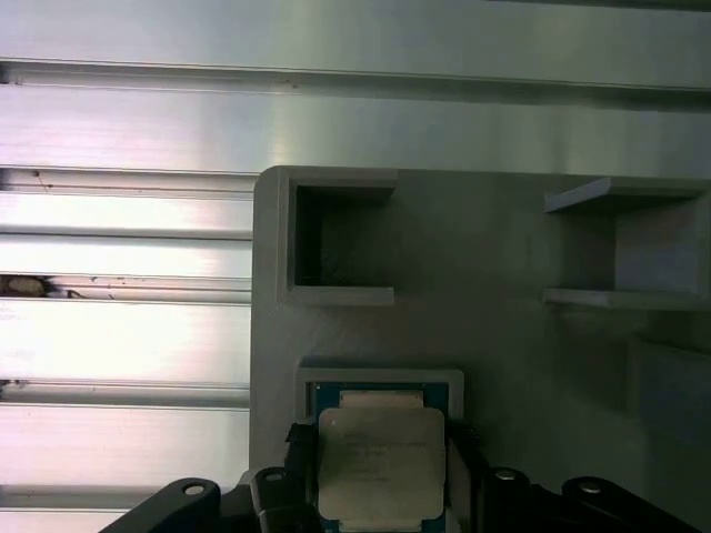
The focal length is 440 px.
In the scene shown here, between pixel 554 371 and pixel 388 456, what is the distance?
0.070 meters

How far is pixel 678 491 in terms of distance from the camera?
0.536 feet

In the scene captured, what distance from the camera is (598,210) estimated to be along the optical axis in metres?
0.150

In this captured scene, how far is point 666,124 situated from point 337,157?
0.417 feet

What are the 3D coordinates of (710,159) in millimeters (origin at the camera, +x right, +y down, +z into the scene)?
(137, -43, 168)

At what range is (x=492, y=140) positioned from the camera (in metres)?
0.165

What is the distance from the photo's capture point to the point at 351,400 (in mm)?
144

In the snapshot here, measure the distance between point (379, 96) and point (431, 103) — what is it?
2.0 cm

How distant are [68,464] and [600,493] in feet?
0.583

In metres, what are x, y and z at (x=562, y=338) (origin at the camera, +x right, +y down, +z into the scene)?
(0.076, 0.024, 0.161)

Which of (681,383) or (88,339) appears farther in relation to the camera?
(88,339)

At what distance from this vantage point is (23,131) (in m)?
0.161

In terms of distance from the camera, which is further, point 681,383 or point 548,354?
point 548,354

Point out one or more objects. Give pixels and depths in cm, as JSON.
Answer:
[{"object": "shallow square pocket", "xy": [378, 379], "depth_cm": 14.8}, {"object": "cpu", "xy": [380, 460], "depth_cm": 14.1}, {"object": "grey fixture plate", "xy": [500, 245], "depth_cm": 16.0}]

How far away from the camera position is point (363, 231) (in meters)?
0.159

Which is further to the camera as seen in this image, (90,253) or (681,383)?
(90,253)

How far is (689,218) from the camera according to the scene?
0.127 m

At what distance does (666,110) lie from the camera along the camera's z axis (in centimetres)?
16.9
